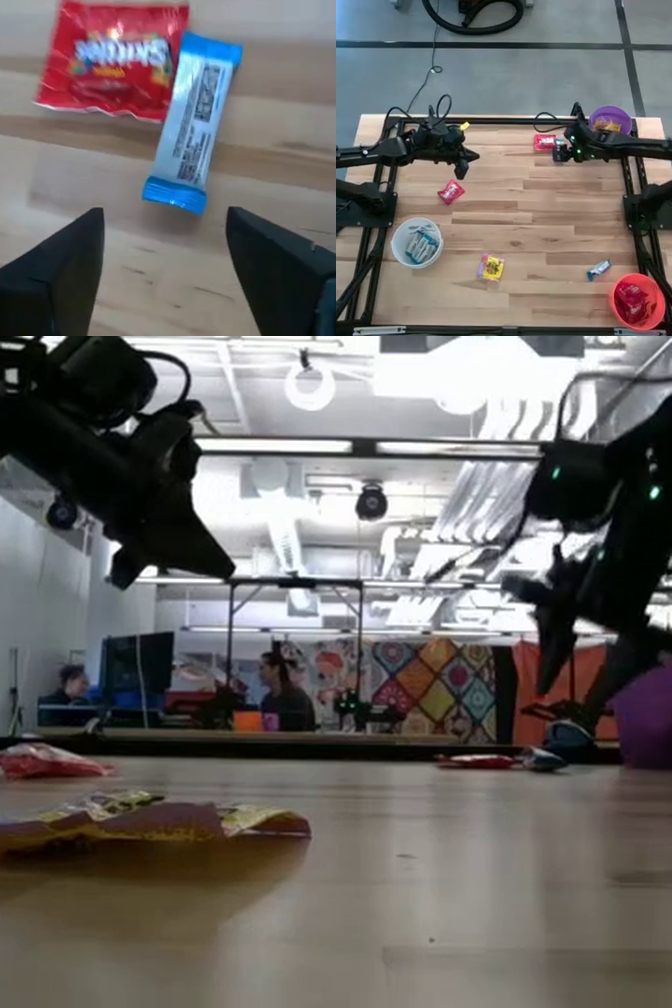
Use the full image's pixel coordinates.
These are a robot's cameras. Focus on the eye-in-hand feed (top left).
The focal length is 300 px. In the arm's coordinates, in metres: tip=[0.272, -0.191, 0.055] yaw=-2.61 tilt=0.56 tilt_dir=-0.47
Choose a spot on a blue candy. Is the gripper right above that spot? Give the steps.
Blue candy: pixel (192, 121)
Spot straight below the gripper: (193, 213)
Gap right in the picture ≈ 0.001 m
Gap up in the picture ≈ 0.047 m
Picture right, in the arm's axes = (cos(yaw), sin(yaw)) = (cos(-2.61), sin(-2.61)) = (-0.862, -0.507)
Picture up, in the arm's axes = (-sin(yaw), cos(yaw)) = (0.507, -0.862)
Move = gap right × picture right + gap up × picture up = 0.001 × (-0.862, -0.507) + 0.047 × (0.507, -0.862) = (0.023, -0.041) m
Target = tip + move = (0.272, -0.191) + (0.023, -0.041) = (0.295, -0.232) m
Length of the move = √(0.023² + (-0.041)²) = 0.047 m
Lined up (within 0.02 m)? 0.047 ≥ 0.02, so no
